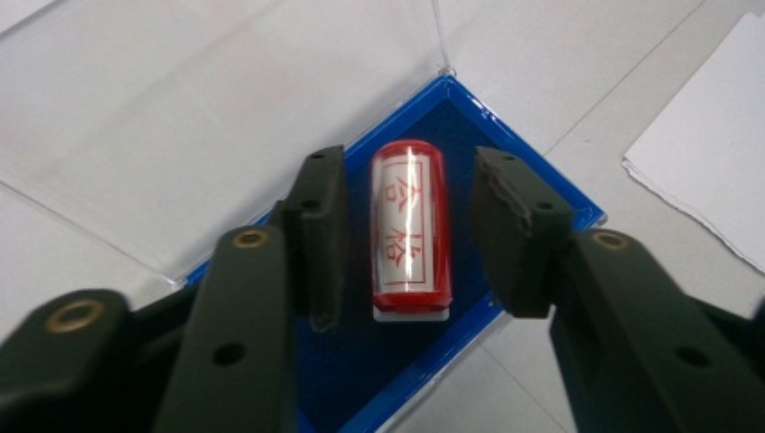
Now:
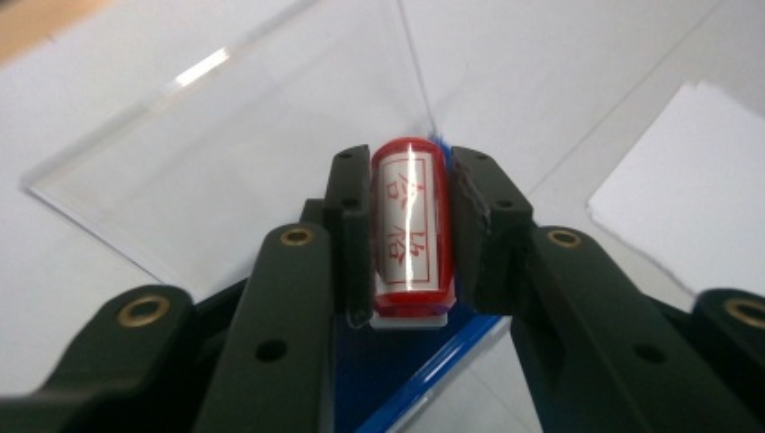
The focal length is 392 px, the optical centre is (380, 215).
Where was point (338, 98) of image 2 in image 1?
[331, 27]
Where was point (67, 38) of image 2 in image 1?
out of view
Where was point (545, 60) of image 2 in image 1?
out of view
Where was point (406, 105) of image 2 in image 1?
[412, 37]
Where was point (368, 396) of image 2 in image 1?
[366, 378]
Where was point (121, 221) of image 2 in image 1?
[75, 171]
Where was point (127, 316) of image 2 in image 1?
on the gripper
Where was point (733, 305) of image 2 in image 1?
on the gripper
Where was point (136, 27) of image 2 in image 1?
out of view
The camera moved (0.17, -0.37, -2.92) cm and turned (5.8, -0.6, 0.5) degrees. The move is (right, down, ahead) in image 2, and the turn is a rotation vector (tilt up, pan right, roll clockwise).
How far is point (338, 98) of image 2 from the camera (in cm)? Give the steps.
In image 1: (331, 27)
Lens distortion: small
With the camera's turn undone = (331, 27) rotated by (-5.8, 0.6, -0.5) degrees = (336, 74)
Parallax in y = 74 - 98 = -24 px
Pixels from centre = 74 - 215 = -141 px
Depth = (focal length × move down - pixels from centre × move ahead) / parallax = (392 × (-0.37) - (-141) × (-2.92)) / (-24) = (-145.04 - 411.72) / (-24) = -556.76 / (-24) = 23.2 cm
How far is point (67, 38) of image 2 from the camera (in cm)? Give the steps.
In image 1: out of view, so can't triangulate
Depth by eye ≈ 26.3 cm
